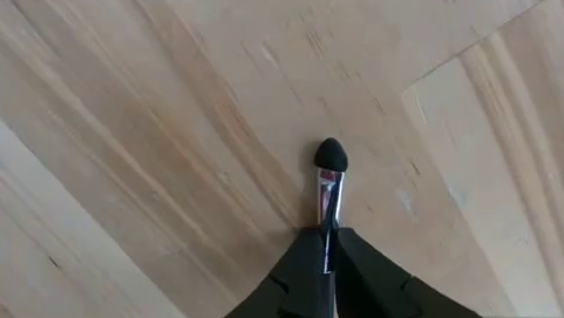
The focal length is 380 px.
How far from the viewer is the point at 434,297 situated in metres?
0.065

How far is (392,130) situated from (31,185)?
0.087m

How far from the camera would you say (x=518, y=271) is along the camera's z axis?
10.4 cm

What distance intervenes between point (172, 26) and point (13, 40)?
0.034 metres

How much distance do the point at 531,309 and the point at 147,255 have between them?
0.112 metres

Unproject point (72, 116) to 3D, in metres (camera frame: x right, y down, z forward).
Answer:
(-0.047, -0.009, 0.087)

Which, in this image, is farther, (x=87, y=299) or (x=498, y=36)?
(x=87, y=299)

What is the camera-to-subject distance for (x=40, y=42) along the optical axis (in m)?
0.082

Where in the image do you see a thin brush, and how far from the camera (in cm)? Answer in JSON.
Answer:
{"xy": [328, 189], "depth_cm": 9.4}

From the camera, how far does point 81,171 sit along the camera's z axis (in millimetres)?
92

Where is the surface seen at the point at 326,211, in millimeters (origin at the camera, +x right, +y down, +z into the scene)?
(11, 13, 96)

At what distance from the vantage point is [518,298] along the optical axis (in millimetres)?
107

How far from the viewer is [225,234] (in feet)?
0.321

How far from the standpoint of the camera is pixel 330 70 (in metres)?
0.085

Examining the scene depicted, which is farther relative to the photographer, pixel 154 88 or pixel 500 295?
pixel 500 295

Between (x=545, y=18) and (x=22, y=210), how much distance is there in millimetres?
130

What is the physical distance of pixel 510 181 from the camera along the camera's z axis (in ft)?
0.311
